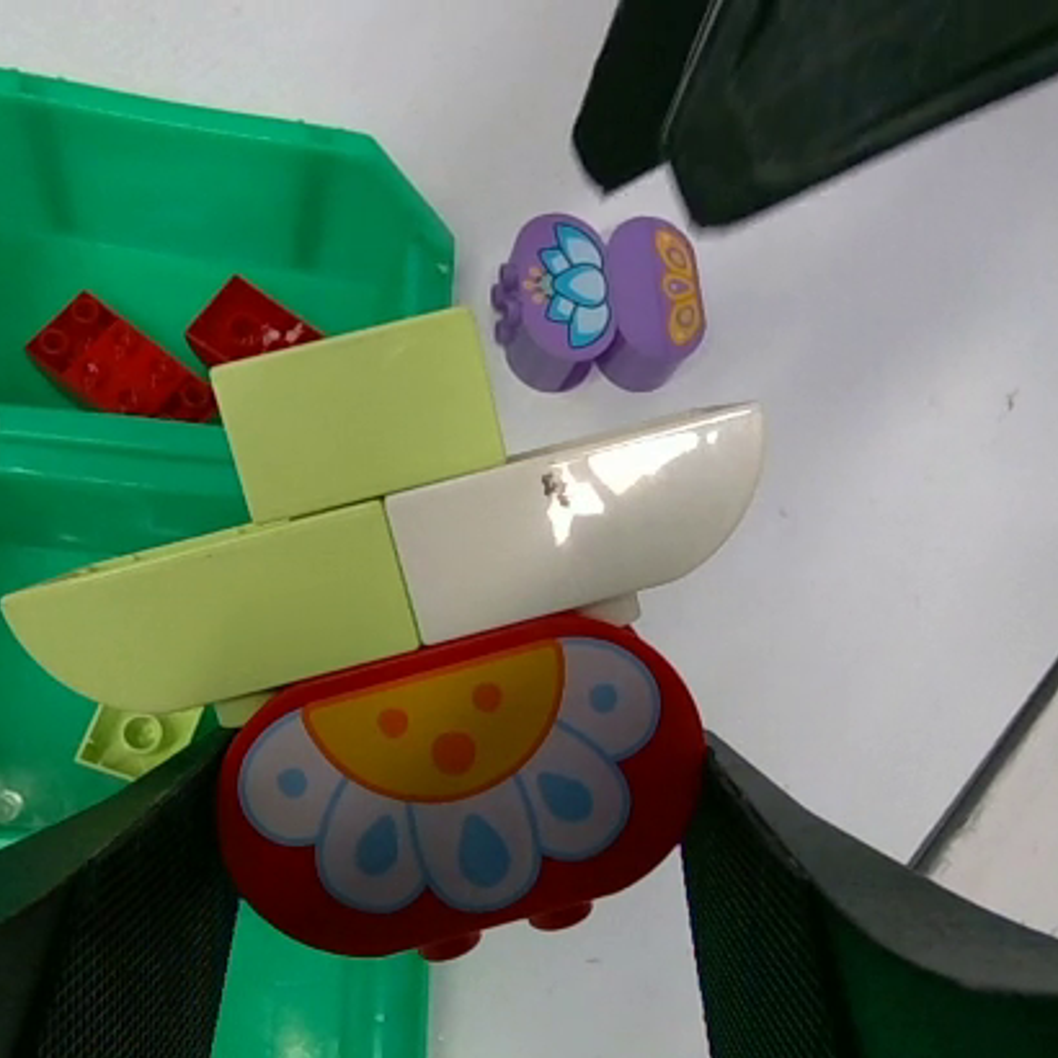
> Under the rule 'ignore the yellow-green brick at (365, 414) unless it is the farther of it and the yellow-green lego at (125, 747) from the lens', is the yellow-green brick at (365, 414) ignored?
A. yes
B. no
A. yes
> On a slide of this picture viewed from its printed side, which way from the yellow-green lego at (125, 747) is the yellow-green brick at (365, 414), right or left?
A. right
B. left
A. right
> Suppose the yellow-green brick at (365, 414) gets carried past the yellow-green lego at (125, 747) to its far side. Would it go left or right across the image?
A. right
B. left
B. left
